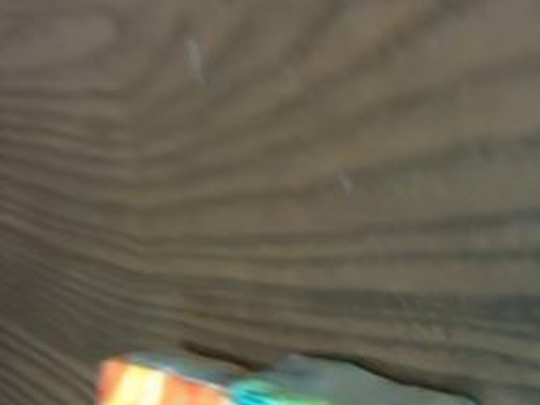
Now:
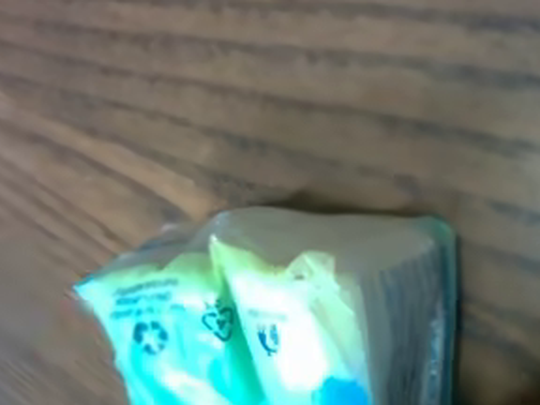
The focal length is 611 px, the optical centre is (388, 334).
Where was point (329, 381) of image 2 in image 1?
moved
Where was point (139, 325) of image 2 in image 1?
moved
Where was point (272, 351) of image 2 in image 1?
moved
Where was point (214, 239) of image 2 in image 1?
moved
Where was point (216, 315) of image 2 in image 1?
moved
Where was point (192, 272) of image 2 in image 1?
moved
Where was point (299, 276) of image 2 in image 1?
moved
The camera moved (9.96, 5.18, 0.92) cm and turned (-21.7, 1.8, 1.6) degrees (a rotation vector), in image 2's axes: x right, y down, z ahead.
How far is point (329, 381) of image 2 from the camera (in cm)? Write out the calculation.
In image 1: it moved, so can't triangulate
Depth by eye ~ 7.0 cm
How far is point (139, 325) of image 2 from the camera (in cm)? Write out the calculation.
In image 1: it moved, so can't triangulate
Depth by eye ~ 8.7 cm
